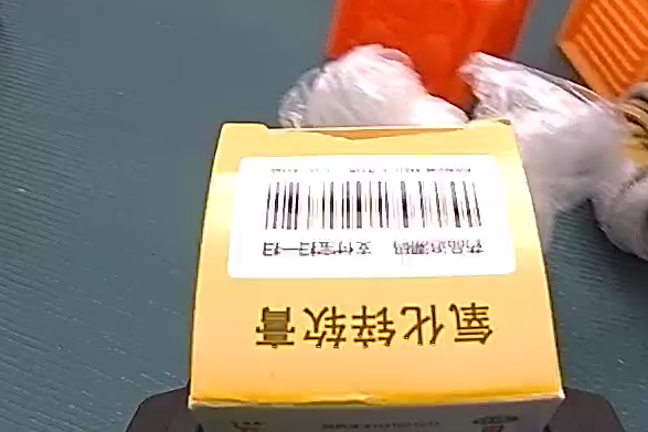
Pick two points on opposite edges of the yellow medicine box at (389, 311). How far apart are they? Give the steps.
Actual size ≈ 4.4 cm
Opposite edges: (194, 313), (550, 310)
Apparent size = sqrt((550 - 194)^2 + (313 - 310)^2) = 356 px
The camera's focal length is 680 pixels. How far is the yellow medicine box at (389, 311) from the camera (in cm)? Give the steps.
Depth = focal length * actual size / apparent size = 680 * 4.4 / 356 = 8.4 cm
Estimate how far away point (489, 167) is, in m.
0.096
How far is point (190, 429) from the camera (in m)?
0.087
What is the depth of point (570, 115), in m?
0.163
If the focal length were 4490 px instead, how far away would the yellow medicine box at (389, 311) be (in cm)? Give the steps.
Depth = focal length * actual size / apparent size = 4490 * 4.4 / 356 = 55.5 cm
